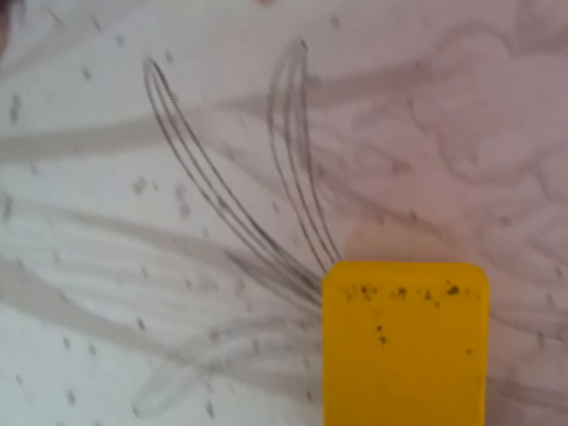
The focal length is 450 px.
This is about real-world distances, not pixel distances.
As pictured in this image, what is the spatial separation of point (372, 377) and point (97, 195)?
0.069 m

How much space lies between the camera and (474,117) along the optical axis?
8.5cm

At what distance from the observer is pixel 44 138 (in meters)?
0.111

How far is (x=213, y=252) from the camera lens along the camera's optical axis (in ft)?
0.341

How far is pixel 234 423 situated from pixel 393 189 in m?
0.062

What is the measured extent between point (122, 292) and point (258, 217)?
35 millimetres

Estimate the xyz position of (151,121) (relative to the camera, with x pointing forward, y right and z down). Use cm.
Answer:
(10.4, -2.6, -1.7)

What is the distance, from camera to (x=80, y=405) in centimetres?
11.7

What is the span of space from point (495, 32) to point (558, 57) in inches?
0.53

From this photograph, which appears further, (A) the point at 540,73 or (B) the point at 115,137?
(B) the point at 115,137

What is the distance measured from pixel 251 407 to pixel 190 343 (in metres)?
0.019

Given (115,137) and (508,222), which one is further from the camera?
(115,137)

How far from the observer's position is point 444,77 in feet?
0.282

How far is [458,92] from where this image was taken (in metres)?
0.086

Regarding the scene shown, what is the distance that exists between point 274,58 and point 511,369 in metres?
0.079

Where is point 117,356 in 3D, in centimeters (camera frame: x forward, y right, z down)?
(11.3, -3.5, 3.0)

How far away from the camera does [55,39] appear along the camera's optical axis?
0.355 ft

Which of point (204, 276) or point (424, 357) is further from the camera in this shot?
point (204, 276)

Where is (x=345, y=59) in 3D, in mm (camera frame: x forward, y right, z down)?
(91, 13, -29)

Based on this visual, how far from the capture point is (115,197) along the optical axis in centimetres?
10.9

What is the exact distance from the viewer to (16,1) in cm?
10.9
